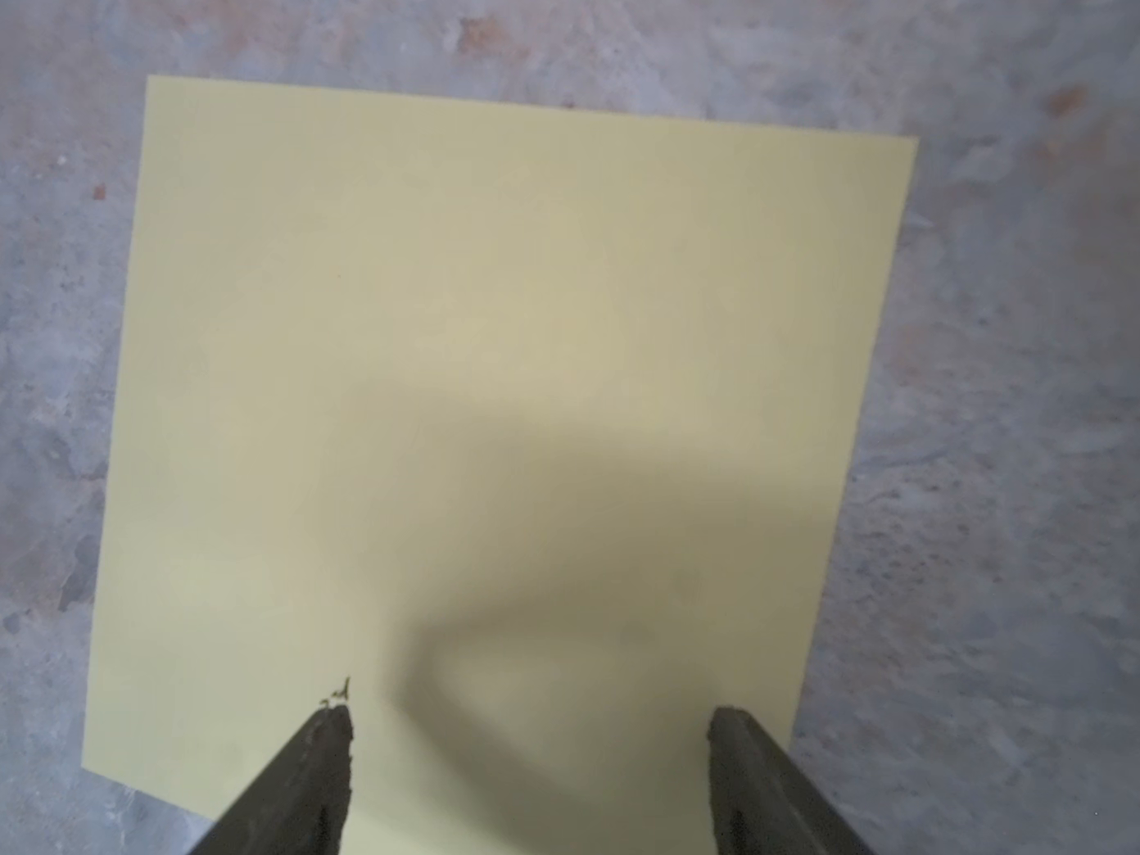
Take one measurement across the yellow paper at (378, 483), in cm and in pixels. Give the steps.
Physical size ≈ 14.6 cm
Opposite edges: (112, 457), (831, 529)
Size in the image = sqrt((831 - 112)^2 + (529 - 457)^2) = 723 px
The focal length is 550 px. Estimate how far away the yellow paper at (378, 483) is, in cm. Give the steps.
Distance from the camera = focal length * physical size / size in the image = 550 * 14.6 / 723 = 11.1 cm
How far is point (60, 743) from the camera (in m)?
0.128
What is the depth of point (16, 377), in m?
0.126
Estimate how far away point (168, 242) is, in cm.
11.7
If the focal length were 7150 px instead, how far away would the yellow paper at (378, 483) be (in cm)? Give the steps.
Distance from the camera = focal length * physical size / size in the image = 7150 * 14.6 / 723 = 144.4 cm
